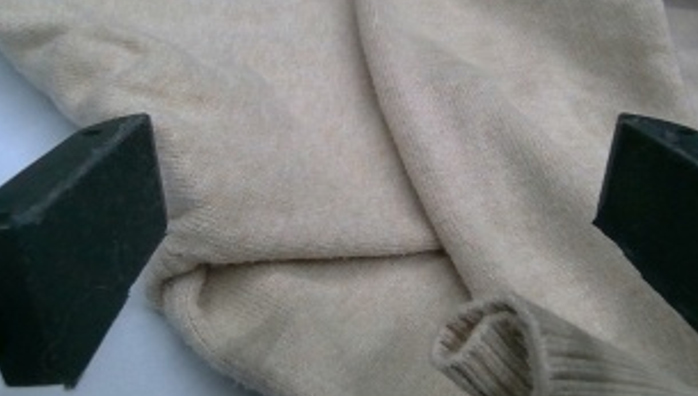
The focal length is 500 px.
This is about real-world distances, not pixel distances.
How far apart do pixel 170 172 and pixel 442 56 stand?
12.3 centimetres

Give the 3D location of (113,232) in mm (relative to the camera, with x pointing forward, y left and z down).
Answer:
(80, 37, 5)

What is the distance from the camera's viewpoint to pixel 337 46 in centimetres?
20.7

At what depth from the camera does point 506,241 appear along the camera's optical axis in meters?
0.149

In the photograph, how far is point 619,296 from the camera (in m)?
0.129

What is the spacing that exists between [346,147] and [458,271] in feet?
0.183

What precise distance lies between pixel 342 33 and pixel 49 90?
0.115 meters

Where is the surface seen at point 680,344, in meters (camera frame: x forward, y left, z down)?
(0.116, -0.078, 0.034)

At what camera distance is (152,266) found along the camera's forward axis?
13.3cm

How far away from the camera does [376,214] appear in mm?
152

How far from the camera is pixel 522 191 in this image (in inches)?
6.25

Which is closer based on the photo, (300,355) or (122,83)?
(300,355)

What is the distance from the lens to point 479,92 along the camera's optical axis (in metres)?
0.182

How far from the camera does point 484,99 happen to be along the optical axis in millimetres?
179

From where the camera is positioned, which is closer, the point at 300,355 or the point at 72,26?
the point at 300,355

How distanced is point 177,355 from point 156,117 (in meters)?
0.064

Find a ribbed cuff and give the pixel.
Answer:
(522, 369)
